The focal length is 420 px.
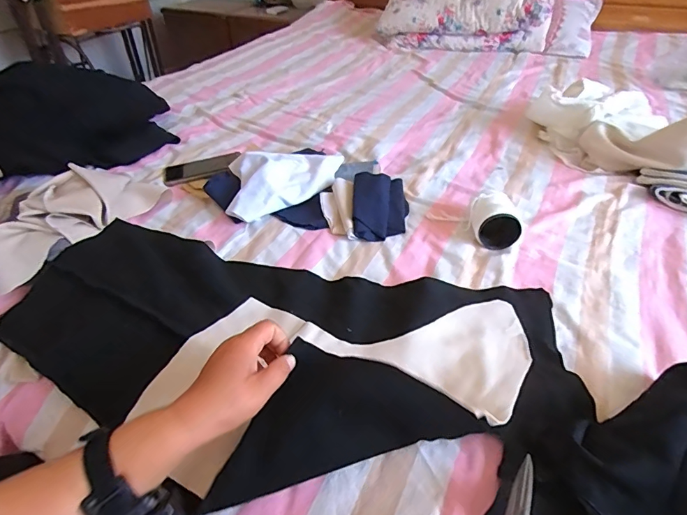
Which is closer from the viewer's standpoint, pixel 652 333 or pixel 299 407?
pixel 299 407

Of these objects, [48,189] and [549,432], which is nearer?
[549,432]

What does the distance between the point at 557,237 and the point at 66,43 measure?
2199mm

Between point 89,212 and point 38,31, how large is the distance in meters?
1.83

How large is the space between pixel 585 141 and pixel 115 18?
6.967ft

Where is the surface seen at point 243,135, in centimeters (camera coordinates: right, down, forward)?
(-23.8, -29.0, 99.0)

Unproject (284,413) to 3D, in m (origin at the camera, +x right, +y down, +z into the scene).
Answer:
(-0.058, 0.152, 0.411)

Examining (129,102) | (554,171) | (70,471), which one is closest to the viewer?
(70,471)

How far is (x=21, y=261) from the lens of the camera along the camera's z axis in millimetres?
603

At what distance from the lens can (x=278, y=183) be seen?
736 mm

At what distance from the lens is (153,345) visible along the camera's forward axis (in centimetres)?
52.0

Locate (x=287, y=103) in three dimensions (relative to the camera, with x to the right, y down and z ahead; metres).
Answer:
(-0.154, -0.422, 1.154)

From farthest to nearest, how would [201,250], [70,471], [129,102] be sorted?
[129,102]
[201,250]
[70,471]

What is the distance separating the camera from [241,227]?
716mm

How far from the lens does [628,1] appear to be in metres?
1.76

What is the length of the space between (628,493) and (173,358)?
46.8cm

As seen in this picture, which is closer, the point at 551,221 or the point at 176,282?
the point at 176,282

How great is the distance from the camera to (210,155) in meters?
0.91

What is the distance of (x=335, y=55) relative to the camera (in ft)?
5.11

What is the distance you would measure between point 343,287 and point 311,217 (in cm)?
18.4

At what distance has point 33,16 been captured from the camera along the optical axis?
177.9 centimetres

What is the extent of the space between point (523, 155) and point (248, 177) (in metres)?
0.57

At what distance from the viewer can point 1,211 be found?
0.70 m
